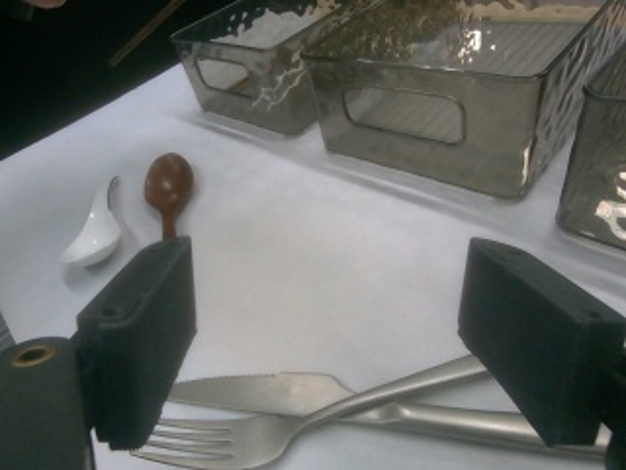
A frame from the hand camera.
Checking: how far is point 419,190 from my camera right now (centimeters)? Write numbers in words. Twenty-eight centimetres
Which has more distance from the camera: point 566,112 or the fork at pixel 267,435? Point 566,112
what is distance between point 331,349 and the fork at pixel 267,435
Answer in centimeters. Write numbers in words. Five centimetres
I need to know if point 270,69 is closer than 47 centimetres to the camera. Yes
Given point 470,55 and point 331,349, return the one closer to the camera. Point 331,349
Which of point 134,281 and point 331,427 is the camera farther from? Point 331,427
